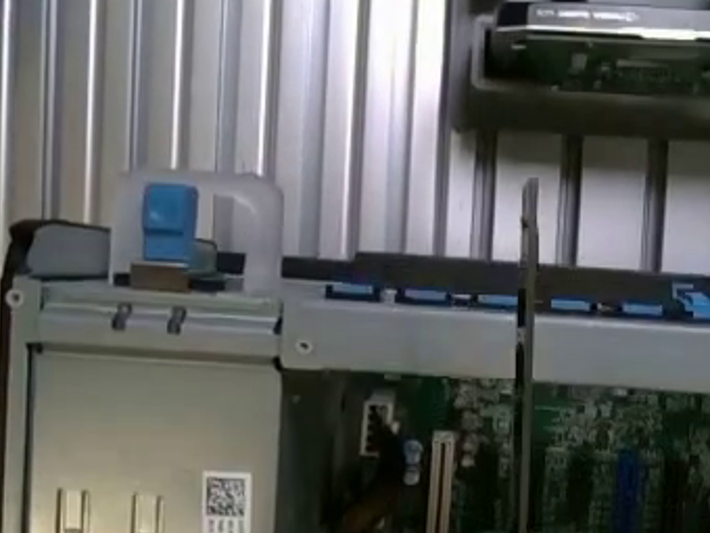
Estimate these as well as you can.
Prompt: Tell me if the point at [270, 527] is farther away than the point at [548, 274]. Return a boolean.
Response: false

Prompt: Tell me if the point at [602, 356] is farther away than the point at [174, 113]. Return a boolean.
Response: false

Prompt: Tell me if the point at [126, 166] is farther away than the point at [412, 343]. Return a boolean.
Response: true

Prompt: Compute the depth of the point at [15, 164] in camera coordinates. Use cm. Round it. Spell it out.
Response: forty centimetres

Prompt: how far the point at [602, 356] from the point at [548, 274]
Use cm. Round it. Spell it out.
Response: sixteen centimetres

